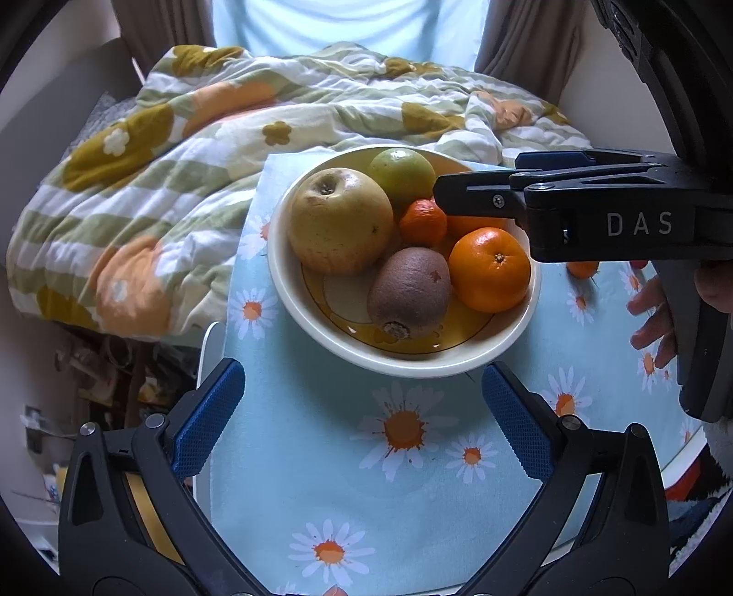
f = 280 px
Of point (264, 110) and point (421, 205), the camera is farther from point (264, 110).
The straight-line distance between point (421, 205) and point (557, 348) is 6.3 inches.
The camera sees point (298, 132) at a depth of 21.9 inches.
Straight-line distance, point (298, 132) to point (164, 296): 17.2 inches.
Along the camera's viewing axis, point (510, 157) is 24.7 inches out.
